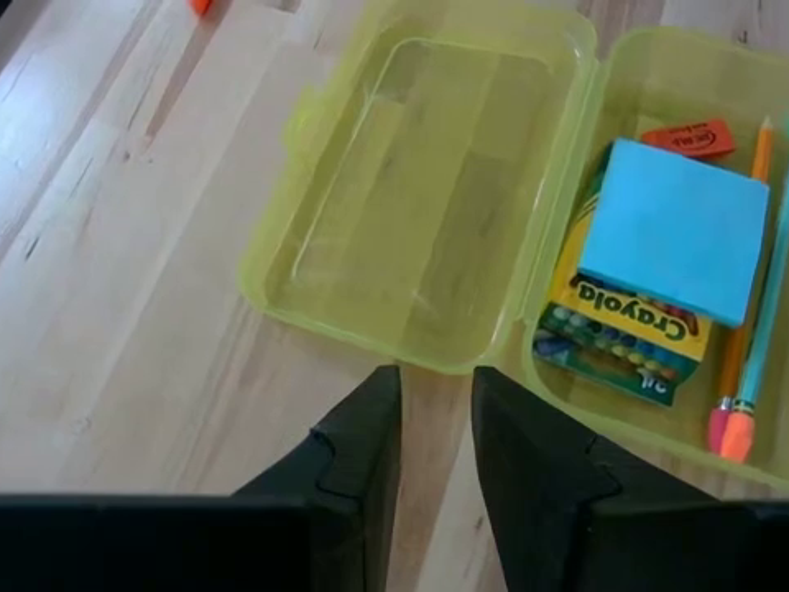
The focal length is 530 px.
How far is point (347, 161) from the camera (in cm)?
30.7
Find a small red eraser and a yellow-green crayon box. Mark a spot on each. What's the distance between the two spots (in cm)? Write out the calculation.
Small red eraser: at (701, 140), depth ≈ 29.7 cm
Yellow-green crayon box: at (613, 336), depth ≈ 24.9 cm
Offset in the image plane ≈ 12.7 cm
Depth offset = 29.7 - 24.9 = 4.8 cm
Total distance = √(offset in the image plane² + depth offset²) = √(12.7² + 4.8²) = 13.6 cm
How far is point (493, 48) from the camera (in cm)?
33.0
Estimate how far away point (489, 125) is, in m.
0.313
